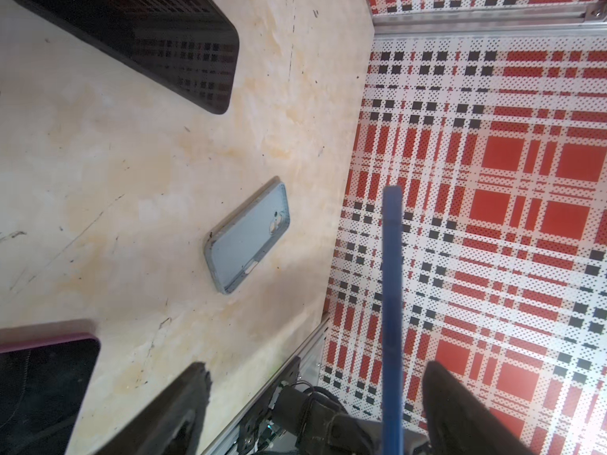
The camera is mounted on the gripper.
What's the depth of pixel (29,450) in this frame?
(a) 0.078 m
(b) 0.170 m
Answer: (b)
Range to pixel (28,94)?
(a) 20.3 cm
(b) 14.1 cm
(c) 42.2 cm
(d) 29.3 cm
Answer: (b)
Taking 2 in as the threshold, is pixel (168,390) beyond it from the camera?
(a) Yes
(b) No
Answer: (a)
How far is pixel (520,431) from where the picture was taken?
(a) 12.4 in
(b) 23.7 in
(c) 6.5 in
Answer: (b)
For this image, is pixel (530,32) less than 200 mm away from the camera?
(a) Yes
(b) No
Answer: (b)
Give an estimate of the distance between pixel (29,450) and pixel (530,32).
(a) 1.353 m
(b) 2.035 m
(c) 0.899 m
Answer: (c)
